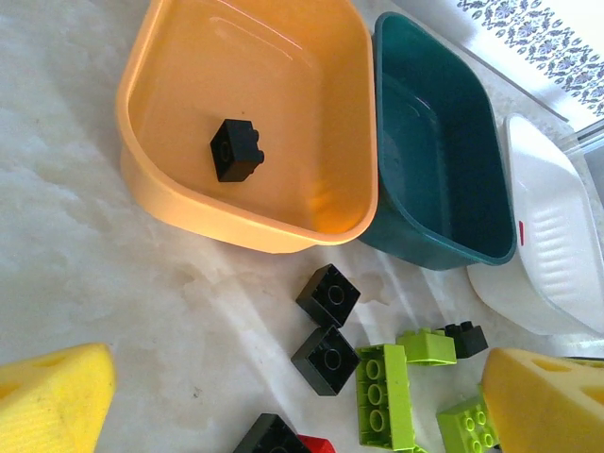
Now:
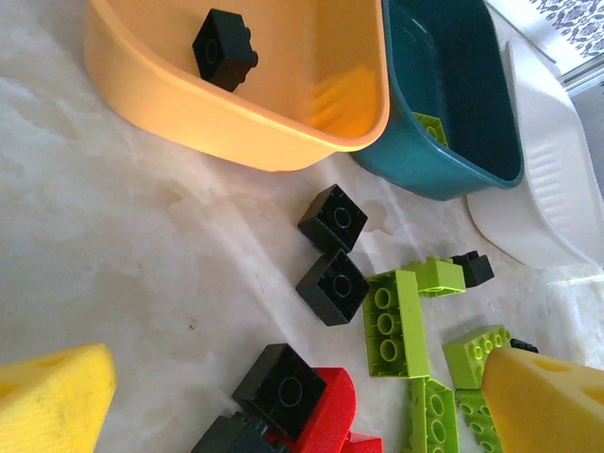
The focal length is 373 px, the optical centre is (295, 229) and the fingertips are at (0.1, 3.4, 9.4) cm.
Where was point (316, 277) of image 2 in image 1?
[308, 351]
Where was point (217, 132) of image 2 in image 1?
[223, 228]
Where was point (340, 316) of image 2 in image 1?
[329, 388]
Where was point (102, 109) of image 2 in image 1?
[131, 205]
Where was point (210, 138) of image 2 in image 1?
[218, 231]
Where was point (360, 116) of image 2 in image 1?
[350, 210]
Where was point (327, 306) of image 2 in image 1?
[317, 378]
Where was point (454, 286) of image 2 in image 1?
[444, 358]
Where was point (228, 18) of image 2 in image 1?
[239, 125]
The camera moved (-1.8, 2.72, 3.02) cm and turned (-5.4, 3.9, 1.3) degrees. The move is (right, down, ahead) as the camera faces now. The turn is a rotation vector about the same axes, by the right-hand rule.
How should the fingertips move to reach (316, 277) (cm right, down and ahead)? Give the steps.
Same point in image 1: (308, 351)
Lens distortion: small
Without the rotation = (308, 351) rotated by (5.4, -3.9, -1.3) degrees = (285, 313)
Disparity in y = 313 - 277 = 36 px
Pixels from centre = 313 - 229 = 84 px
Depth = (focal length × move down - pixels from centre × move ahead) / disparity = (373 × 2.72 - 84 × 3.02) / 36 = (1014.56 - 253.68) / 36 = 760.88 / 36 = 21.1 cm
Right of the camera = (x - centre x) × depth / focal length = (316 - 295) × 21.1 / 373 = 1.2 cm
Down from the camera = (y - centre y) × depth / focal length = (277 - 229) × 21.1 / 373 = 2.7 cm
From the fingertips = (right, down, depth) - fingertips = (1.2, 2.7, 21.1) - (0.1, 3.4, 9.4) = (1.1, -0.7, 11.7) cm
Between the fingers? no
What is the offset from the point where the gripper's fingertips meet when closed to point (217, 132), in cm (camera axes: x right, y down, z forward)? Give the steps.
Same point in image 1: (223, 228)
Lens distortion: small
Without the rotation = (223, 228) rotated by (5.4, -3.9, -1.3) degrees = (195, 194)
Disparity in y = 194 - 132 = 62 px
Pixels from centre = 194 - 229 = -35 px
Depth = (focal length × move down - pixels from centre × move ahead) / disparity = (373 × 2.72 - (-35) × 3.02) / 62 = (1014.56 - (-105.7)) / 62 = 1120.26 / 62 = 18.1 cm
Right of the camera = (x - centre x) × depth / focal length = (217 - 295) × 18.1 / 373 = -3.8 cm
Down from the camera = (y - centre y) × depth / focal length = (132 - 229) × 18.1 / 373 = -4.7 cm
From the fingertips = (right, down, depth) - fingertips = (-3.8, -4.7, 18.1) - (0.1, 3.4, 9.4) = (-3.9, -8.1, 8.7) cm
Between the fingers? no
